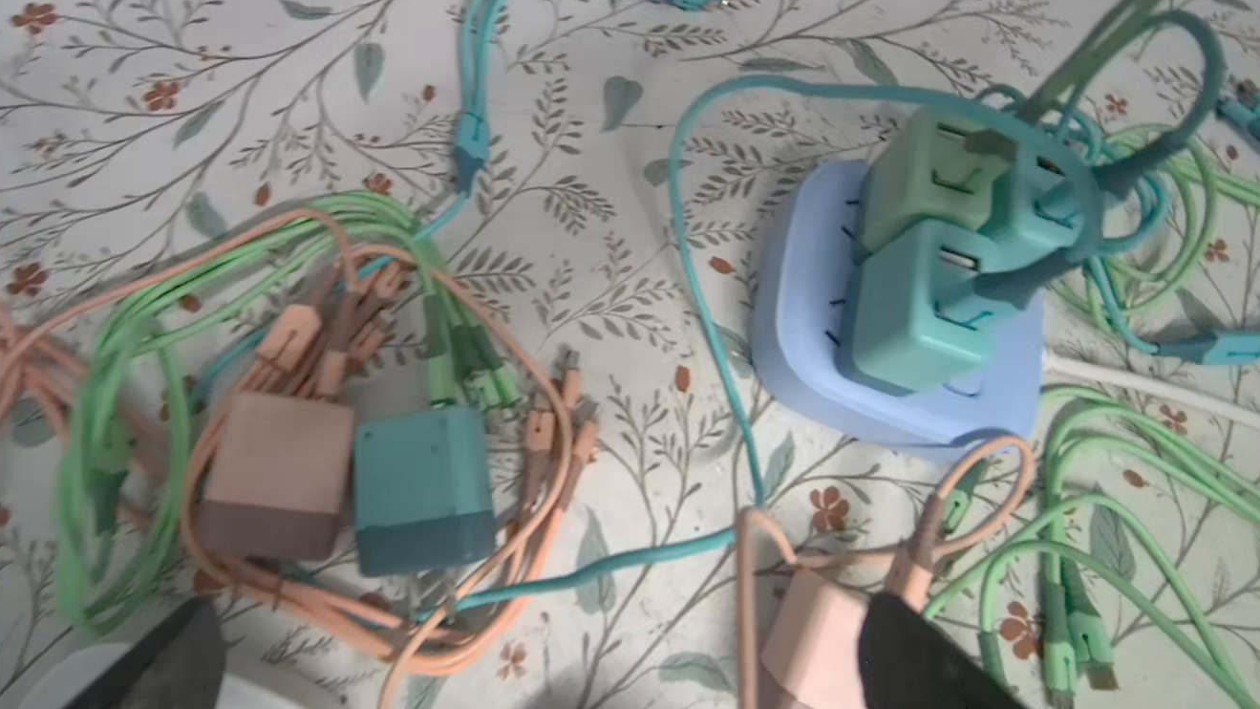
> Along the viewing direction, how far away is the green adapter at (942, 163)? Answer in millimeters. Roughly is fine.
205
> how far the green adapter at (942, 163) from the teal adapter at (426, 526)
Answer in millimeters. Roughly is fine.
195
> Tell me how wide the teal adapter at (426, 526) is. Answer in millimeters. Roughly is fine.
43
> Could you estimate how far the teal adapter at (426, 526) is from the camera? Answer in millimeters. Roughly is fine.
201
